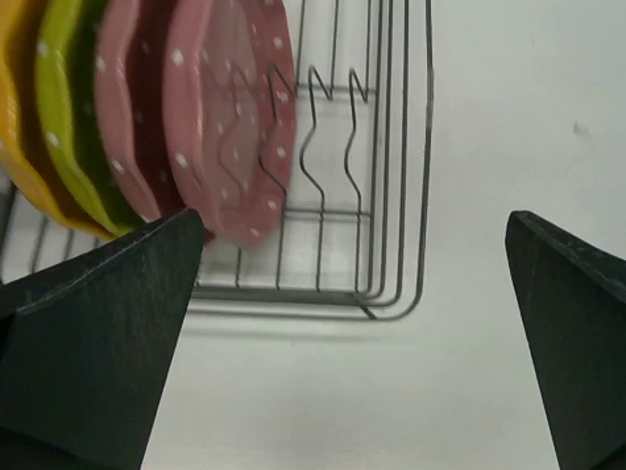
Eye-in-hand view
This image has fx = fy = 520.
finger-to-orange plate at pixel (9,62) gap: 208 mm
L/R of the yellow-green plate at pixel (69,87) w.r.t. gripper: left
the yellow-green plate at pixel (69,87) forward offset from fingertips along the tool axis: 105 mm
